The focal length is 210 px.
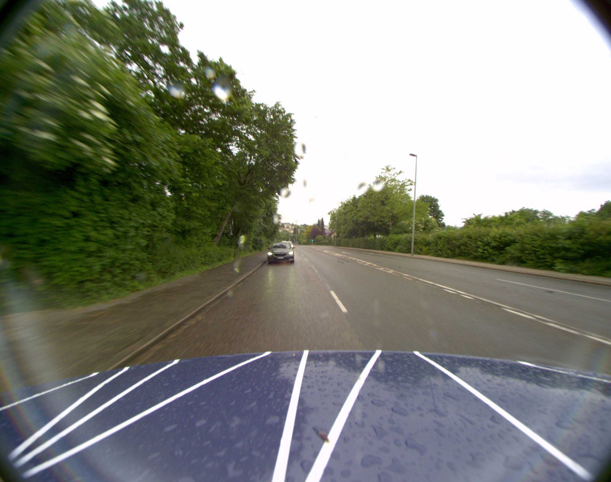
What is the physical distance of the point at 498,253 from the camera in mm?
14332

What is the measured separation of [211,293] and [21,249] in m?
3.74

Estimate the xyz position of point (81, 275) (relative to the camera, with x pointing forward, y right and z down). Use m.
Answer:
(4.31, -4.51, 0.64)

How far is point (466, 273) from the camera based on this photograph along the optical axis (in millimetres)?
10960

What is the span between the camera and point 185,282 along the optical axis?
7.88 metres

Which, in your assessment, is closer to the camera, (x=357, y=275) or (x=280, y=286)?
(x=280, y=286)

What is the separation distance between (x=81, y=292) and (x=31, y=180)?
2.24m

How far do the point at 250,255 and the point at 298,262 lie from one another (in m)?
7.08

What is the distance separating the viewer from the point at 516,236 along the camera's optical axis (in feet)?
43.7

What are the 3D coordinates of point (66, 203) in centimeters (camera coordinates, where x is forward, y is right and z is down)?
(378, -422, -71)

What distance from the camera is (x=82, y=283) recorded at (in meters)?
4.34

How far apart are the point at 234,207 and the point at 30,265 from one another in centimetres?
1147

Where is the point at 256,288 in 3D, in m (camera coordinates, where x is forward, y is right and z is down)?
(7.73, -1.79, 1.63)

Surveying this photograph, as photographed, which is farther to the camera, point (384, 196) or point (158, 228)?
point (384, 196)

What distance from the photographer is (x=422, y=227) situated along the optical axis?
2916 centimetres

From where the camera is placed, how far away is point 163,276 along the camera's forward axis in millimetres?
7359

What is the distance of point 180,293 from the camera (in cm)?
639

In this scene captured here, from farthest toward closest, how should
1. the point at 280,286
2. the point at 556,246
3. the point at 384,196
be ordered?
the point at 384,196 → the point at 556,246 → the point at 280,286

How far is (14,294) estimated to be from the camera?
3.94 meters

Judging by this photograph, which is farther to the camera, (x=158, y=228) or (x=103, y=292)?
(x=158, y=228)

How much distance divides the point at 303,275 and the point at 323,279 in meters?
1.38

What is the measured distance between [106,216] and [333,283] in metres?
6.92

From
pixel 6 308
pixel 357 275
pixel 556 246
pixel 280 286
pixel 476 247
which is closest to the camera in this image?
pixel 6 308
